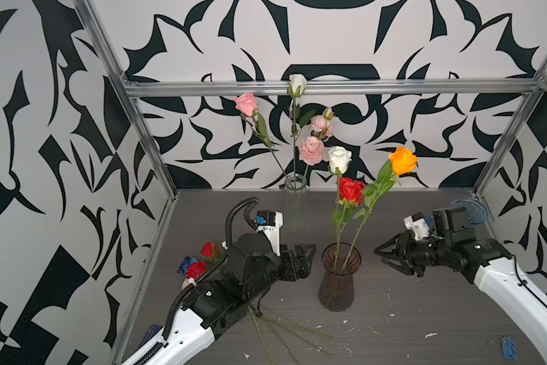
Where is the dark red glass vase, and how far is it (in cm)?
(336, 291), 94.6 cm
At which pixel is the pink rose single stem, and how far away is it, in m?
(246, 104), 0.852 m
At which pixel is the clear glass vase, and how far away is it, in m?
(297, 213), 1.062 m
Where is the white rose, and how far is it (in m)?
(297, 82), 0.895 m
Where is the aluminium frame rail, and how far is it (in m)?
(135, 88), 0.953 m
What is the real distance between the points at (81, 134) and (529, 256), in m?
1.285
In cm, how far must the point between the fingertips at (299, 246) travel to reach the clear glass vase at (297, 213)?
33.3
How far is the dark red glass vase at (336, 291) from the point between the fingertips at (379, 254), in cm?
21.1
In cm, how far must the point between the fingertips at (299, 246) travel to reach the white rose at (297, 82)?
46.7
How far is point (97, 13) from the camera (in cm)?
82.4
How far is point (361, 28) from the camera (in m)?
0.850
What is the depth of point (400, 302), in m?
0.953
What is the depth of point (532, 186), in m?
0.998
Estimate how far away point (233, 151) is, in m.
1.169
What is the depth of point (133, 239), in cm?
103.4
